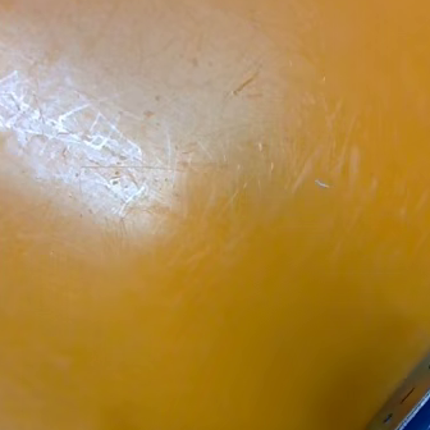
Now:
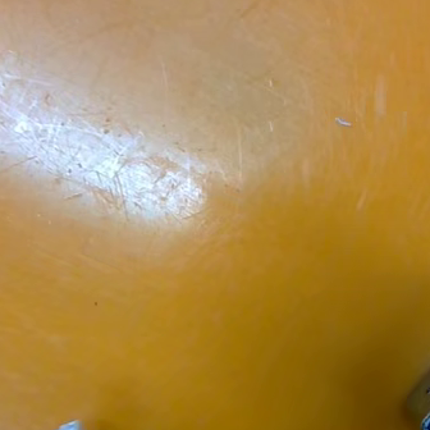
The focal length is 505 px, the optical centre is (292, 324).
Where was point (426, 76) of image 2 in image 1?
[394, 149]
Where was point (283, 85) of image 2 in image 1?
[271, 150]
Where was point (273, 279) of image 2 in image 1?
[255, 317]
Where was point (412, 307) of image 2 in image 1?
[374, 345]
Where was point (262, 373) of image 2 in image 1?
[243, 397]
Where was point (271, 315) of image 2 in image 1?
[253, 347]
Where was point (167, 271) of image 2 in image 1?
[162, 307]
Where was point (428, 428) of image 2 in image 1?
out of view
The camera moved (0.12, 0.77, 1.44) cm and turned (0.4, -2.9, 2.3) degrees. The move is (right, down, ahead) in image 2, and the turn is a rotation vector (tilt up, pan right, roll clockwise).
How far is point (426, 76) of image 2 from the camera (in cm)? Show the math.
Match in image 1: (394, 149)
Lens distortion: small
Corrected for the turn = (394, 149) rotated by (-0.4, 2.9, -2.3) degrees = (413, 146)
Parallax in y = 146 - 76 = 70 px
Pixels from centre = 146 - 324 = -178 px
Depth = (focal length × move down - pixels from centre × move ahead) / parallax = (505 × 0.77 - (-178) × 1.44) / 70 = (388.85 - (-256.32)) / 70 = 645.17 / 70 = 9.2 cm
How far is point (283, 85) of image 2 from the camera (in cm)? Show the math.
Match in image 1: (271, 150)
Lens distortion: small
Corrected for the turn = (271, 150) rotated by (-0.4, 2.9, -2.3) degrees = (290, 155)
Parallax in y = 155 - 85 = 70 px
Pixels from centre = 155 - 324 = -169 px
Depth = (focal length × move down - pixels from centre × move ahead) / parallax = (505 × 0.77 - (-169) × 1.44) / 70 = (388.85 - (-243.36)) / 70 = 632.21 / 70 = 9.0 cm
